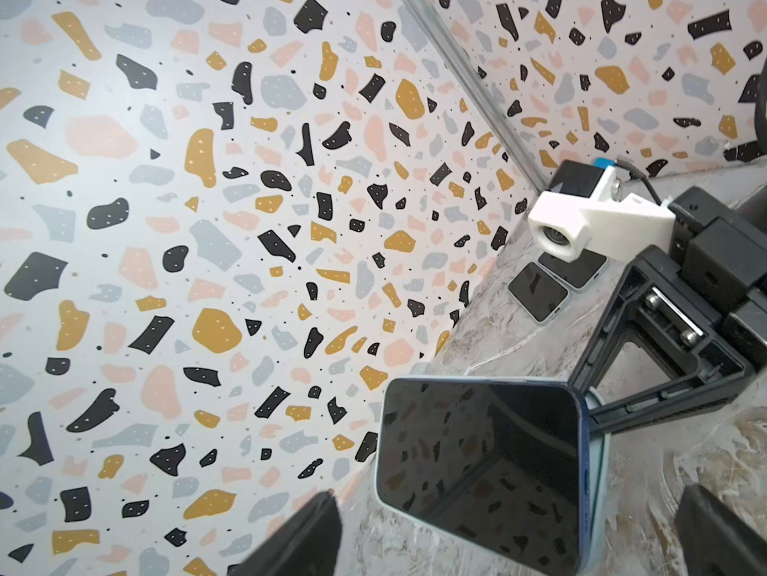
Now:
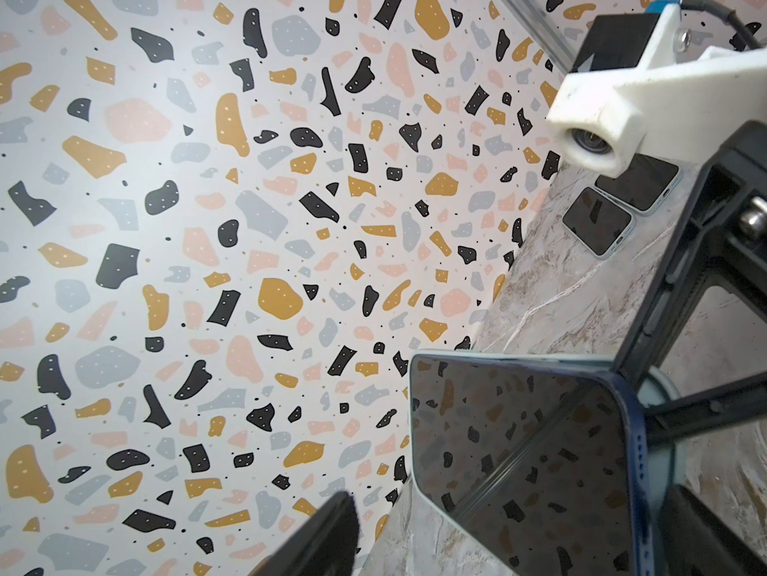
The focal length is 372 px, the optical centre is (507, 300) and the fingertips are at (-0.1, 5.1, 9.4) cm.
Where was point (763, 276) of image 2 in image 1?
[657, 332]
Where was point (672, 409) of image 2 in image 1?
[603, 410]
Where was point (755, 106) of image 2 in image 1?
[655, 237]
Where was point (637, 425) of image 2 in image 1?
[585, 418]
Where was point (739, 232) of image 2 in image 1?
[645, 306]
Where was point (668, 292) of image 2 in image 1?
[603, 339]
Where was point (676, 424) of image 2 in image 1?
[605, 421]
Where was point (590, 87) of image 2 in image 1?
[561, 204]
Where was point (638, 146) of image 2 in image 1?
[585, 244]
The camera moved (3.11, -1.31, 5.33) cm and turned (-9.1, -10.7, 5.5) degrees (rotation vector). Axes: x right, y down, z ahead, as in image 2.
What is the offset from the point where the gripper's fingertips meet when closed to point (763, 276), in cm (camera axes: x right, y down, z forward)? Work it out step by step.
Same point in image 1: (657, 332)
Lens distortion: small, but non-square pixels can throw off triangulation
Depth by eye ≈ 9.8 cm
Right of the camera = (x - centre x) × depth / focal length = (763 - 507) × 9.8 / 372 = 6.7 cm
Down from the camera = (y - centre y) × depth / focal length = (276 - 300) × 9.8 / 372 = -0.6 cm
From the fingertips = (right, down, depth) - fingertips = (6.7, -0.6, 9.8) - (-0.1, 5.1, 9.4) = (6.8, -5.7, 0.4) cm
Between the fingers? no
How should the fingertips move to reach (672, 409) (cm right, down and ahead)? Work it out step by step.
Same point in image 1: (603, 410)
Lens distortion: small
Corrected for the turn = (603, 410) rotated by (9.1, 10.7, -5.5) degrees = (685, 340)
Shift in y = 340 - 409 = -69 px
Pixels from centre = 340 - 300 = 40 px
Depth = (focal length × move down - pixels from centre × move ahead) / shift = (372 × (-1.31) - 40 × 5.33) / (-69) = (-487.32 - 213.2) / (-69) = -700.52 / (-69) = 10.2 cm
Right of the camera ≈ 4.5 cm
Down from the camera ≈ 2.7 cm
From the fingertips = (right, down, depth) - fingertips = (4.5, 2.7, 10.2) - (-0.1, 5.1, 9.4) = (4.6, -2.4, 0.8) cm
Between the fingers? no
